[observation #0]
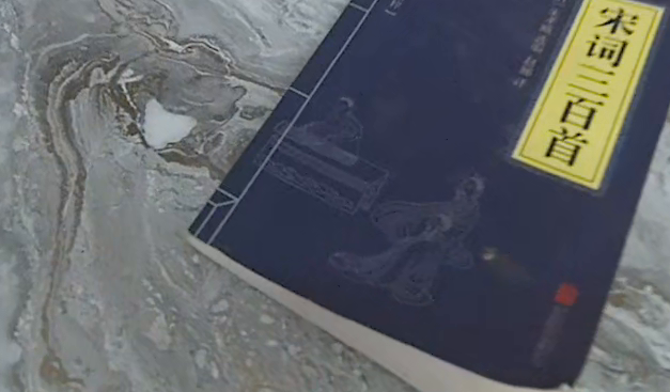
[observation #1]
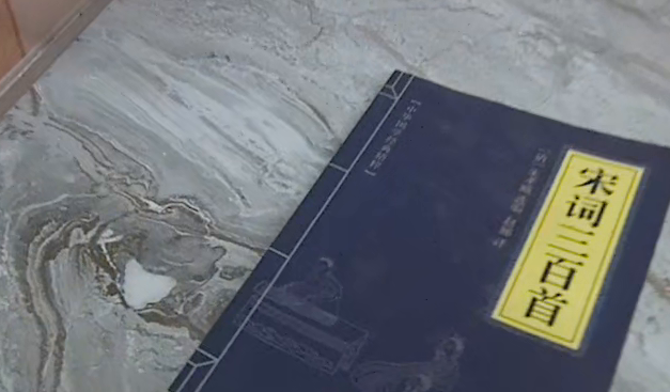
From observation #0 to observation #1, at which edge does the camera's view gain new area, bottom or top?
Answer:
Top.
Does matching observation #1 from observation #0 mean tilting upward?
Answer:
Yes.
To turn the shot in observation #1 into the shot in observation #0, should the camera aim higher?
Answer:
No.
